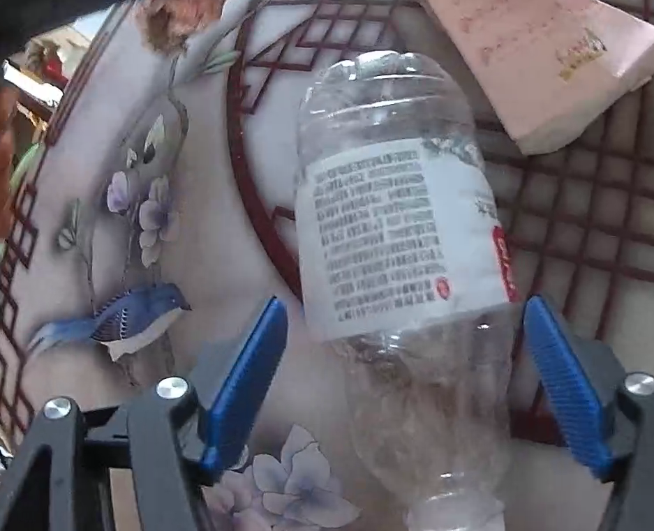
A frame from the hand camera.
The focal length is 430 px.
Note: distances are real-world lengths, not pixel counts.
> Say how far the spot at column 599, row 62 is from the spot at column 66, row 244.
0.347 meters
> Tell me: the spot at column 431, row 230 or the spot at column 291, row 452, which is nearer the camera?
the spot at column 431, row 230
> What is the distance between the spot at column 95, row 177 and the spot at column 431, row 230, measured point to point?
0.270 meters
> Report the point-to-point distance between the spot at column 291, row 452 and the spot at column 414, row 487.
0.071 meters
> Give me the depth of the spot at column 599, row 62.
0.116 meters
> How far away does the spot at column 95, row 177 sit from the point where this was shot?
0.284 meters
> Find the distance between the spot at column 396, row 148 and the camera.
0.117 meters
> Depth comparison between the spot at column 66, row 244 and the spot at column 414, row 487: which is farther?
the spot at column 66, row 244
